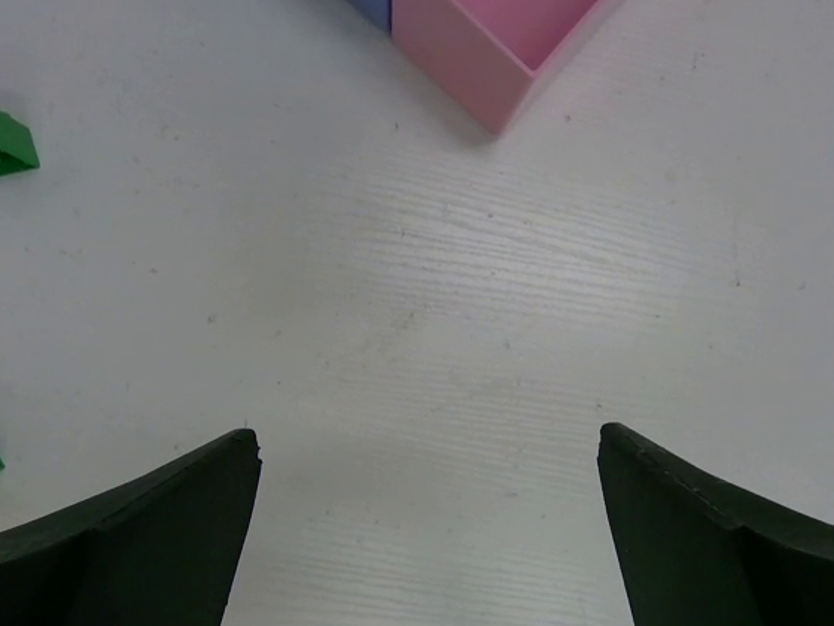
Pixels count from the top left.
Measured sideways from the fingers, the position of the dark green lego at pixel (0,140) is seven inches left.
The depth of the dark green lego at pixel (0,140) is ten inches.
